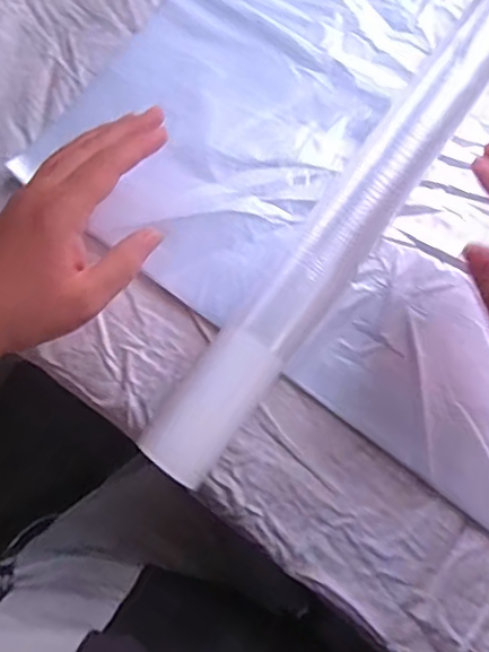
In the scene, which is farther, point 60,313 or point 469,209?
point 469,209

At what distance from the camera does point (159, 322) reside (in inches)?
15.07

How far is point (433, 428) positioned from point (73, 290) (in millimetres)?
210

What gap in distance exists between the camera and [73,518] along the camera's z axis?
51.4 centimetres

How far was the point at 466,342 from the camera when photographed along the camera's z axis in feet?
1.23

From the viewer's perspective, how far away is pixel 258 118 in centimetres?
39.5

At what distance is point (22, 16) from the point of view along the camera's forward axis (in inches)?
16.04

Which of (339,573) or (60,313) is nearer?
(60,313)

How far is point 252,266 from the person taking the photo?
0.38 m

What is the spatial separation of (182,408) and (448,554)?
0.535 feet

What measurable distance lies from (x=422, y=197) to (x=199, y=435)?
194 millimetres

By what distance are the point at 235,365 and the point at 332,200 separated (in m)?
0.11

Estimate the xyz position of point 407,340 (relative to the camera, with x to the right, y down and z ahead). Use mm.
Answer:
(94, 7, 377)

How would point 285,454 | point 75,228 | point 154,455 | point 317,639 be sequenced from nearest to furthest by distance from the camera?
point 75,228
point 154,455
point 285,454
point 317,639

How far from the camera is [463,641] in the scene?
1.179 feet

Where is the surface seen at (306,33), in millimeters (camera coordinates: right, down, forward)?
(41, -193, 404)

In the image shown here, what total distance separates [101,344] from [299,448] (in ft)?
0.42

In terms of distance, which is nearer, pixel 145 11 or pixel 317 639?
pixel 145 11

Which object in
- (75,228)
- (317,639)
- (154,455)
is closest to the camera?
(75,228)

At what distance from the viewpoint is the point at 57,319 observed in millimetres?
309

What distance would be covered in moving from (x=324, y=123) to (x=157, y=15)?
13.5cm

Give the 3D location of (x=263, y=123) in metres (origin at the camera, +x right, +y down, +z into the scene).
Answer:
(0.012, -0.128, 0.394)

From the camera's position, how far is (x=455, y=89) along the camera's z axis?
1.201ft
